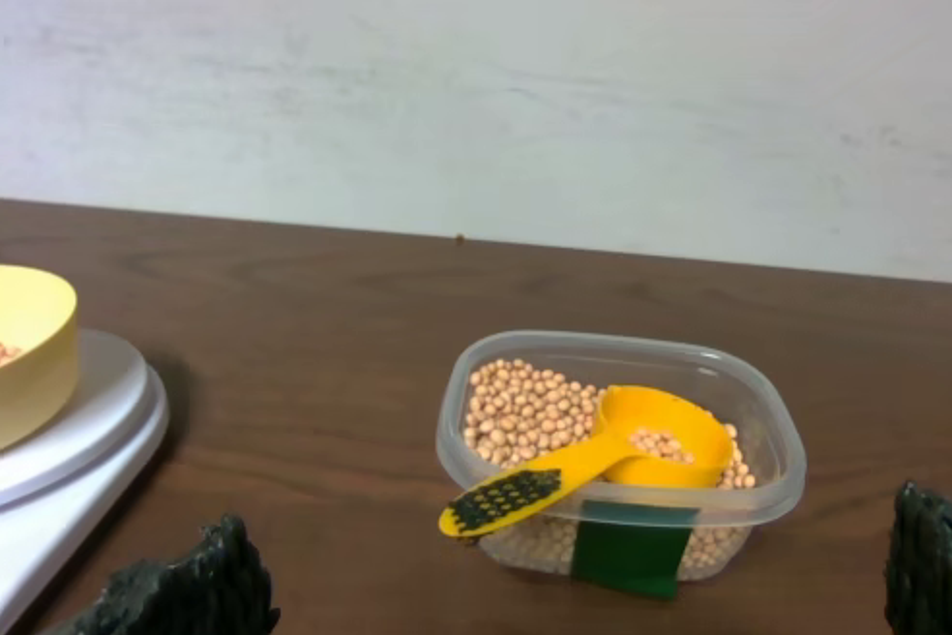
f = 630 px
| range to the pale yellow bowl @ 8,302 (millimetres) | 310 |
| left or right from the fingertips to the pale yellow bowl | left |
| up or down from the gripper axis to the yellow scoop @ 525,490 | down |
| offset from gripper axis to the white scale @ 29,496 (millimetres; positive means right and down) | (-228, 100) |
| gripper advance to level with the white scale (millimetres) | 143 |
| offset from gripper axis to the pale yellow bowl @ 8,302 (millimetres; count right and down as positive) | (-275, 39) |
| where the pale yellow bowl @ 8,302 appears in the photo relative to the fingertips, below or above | above |
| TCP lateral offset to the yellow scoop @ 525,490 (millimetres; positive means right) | -11 |
